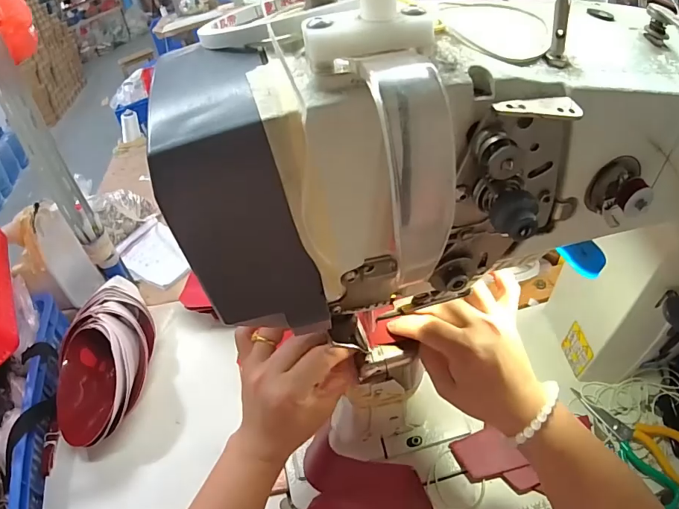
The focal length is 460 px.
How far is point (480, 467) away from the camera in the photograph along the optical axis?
436mm

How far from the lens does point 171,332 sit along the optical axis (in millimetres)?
649

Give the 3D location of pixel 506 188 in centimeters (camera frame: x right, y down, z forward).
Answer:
(7.4, -3.1, 19.4)

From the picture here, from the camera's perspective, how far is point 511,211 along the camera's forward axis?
0.184 metres

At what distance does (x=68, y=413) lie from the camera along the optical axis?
52.7 centimetres

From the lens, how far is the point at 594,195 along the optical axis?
0.213 metres

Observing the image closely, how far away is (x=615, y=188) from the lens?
203 millimetres

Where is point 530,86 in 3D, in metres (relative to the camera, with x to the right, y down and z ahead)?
(0.080, -0.073, 0.173)

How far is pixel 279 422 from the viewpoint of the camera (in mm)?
318

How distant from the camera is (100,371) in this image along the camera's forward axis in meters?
0.599

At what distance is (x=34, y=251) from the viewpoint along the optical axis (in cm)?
64.1
